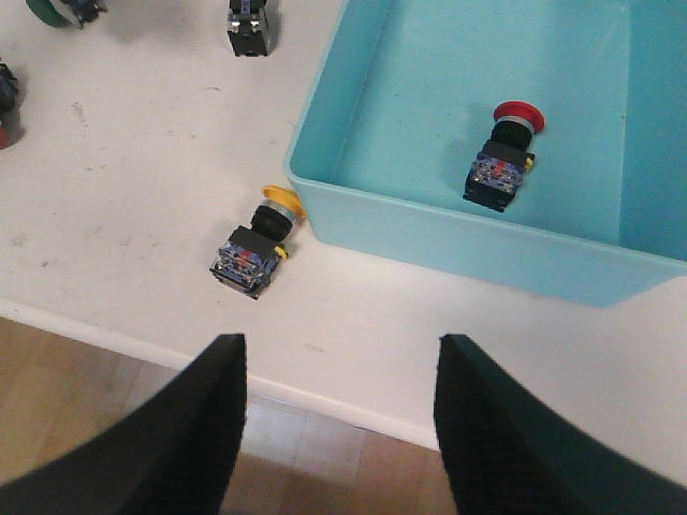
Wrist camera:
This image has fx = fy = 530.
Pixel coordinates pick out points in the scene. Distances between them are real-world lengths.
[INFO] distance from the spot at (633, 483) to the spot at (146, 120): 46 cm.
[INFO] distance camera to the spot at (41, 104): 46 cm.
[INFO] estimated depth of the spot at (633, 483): 6 cm.
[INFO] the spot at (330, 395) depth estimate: 36 cm.
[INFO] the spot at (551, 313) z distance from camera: 38 cm.
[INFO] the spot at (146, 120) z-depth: 45 cm.
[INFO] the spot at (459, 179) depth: 42 cm.
